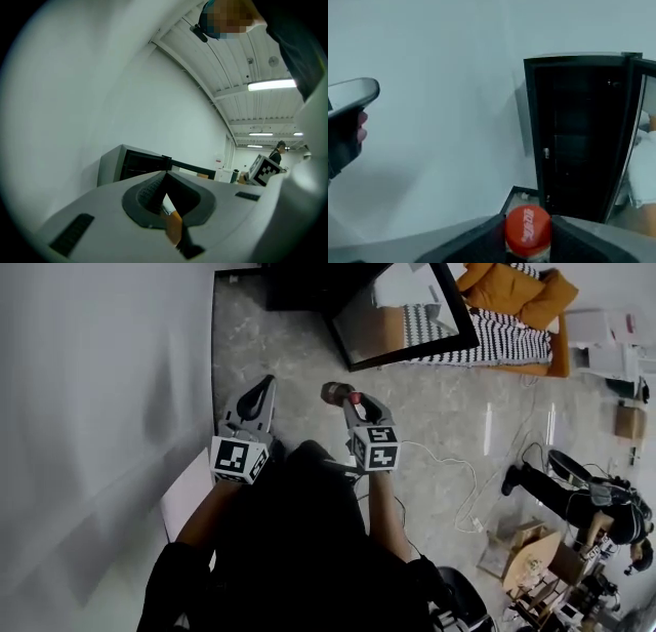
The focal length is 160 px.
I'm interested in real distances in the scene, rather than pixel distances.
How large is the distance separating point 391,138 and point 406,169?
105mm

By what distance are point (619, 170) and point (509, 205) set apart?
3.031 feet

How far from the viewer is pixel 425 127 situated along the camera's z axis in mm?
544

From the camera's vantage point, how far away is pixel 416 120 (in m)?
0.516

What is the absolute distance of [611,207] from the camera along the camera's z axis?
58.3 cm

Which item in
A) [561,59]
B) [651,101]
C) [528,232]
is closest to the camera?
[528,232]

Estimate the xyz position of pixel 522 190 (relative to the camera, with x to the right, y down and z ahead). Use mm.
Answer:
(240, 486, 1260)

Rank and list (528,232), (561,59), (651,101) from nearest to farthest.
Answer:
(528,232)
(651,101)
(561,59)

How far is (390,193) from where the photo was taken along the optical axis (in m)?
0.441

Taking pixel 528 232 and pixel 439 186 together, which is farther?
pixel 439 186

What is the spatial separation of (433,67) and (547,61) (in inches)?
15.43

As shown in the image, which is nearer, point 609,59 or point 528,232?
point 528,232

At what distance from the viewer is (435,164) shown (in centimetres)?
58.9

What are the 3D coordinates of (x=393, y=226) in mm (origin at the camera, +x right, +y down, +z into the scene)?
(-315, 282, 438)

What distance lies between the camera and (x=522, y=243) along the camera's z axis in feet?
0.290

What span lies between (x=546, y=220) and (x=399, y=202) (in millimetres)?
518

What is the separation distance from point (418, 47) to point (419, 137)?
0.288 meters

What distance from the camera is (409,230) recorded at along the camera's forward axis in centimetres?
48.0

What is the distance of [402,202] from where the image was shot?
0.472m

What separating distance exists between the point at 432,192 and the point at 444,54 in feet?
1.658

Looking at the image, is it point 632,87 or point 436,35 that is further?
point 436,35

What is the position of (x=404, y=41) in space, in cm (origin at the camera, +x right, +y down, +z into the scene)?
(-27.0, -26.6, 44.3)

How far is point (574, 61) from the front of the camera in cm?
46.0
